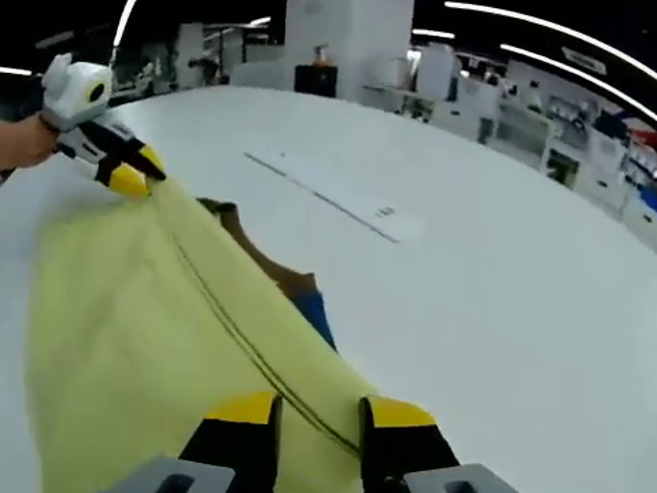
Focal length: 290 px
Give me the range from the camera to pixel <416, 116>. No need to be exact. Pixel <416, 116> is at a depth of 223 cm.
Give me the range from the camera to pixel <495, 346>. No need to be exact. Pixel <495, 346> is at a depth of 16 cm.
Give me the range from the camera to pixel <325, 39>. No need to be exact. Pixel <325, 39> is at a depth of 229 cm.
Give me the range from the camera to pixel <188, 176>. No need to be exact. Pixel <188, 176> is at a depth of 33 cm.
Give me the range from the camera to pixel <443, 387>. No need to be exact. Pixel <443, 387> is at a depth of 14 cm.
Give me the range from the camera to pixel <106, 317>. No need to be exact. Pixel <106, 317> is at a depth of 14 cm.
